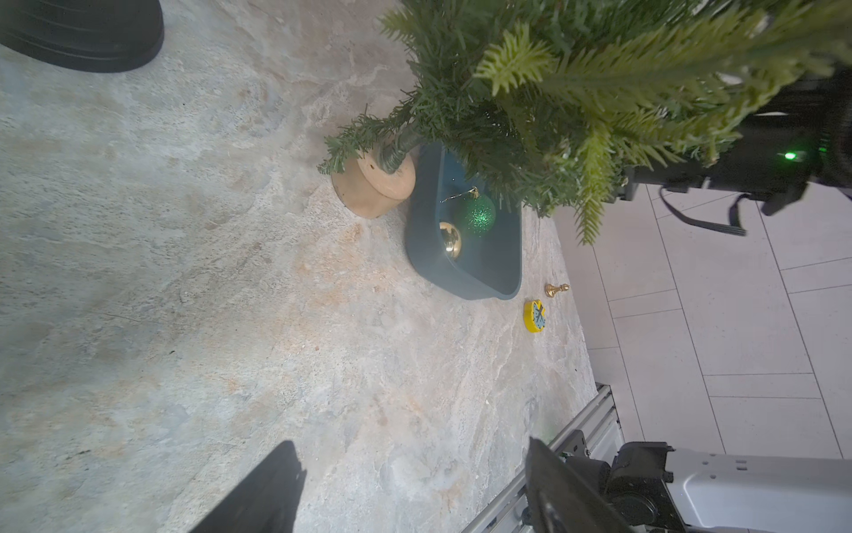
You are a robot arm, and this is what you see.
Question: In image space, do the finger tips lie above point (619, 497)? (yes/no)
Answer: yes

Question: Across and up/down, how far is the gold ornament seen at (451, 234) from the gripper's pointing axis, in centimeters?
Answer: right by 4.0 centimeters, down by 2.4 centimeters

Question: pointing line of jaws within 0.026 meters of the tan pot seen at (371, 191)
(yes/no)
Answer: no

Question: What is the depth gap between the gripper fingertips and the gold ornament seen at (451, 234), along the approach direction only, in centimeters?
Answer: 26.1 centimeters

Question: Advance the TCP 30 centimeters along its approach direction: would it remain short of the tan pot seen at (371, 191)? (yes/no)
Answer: no

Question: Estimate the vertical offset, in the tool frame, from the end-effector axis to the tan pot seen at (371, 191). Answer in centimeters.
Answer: up by 2.7 centimeters

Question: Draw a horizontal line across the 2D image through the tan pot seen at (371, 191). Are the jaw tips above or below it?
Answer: below

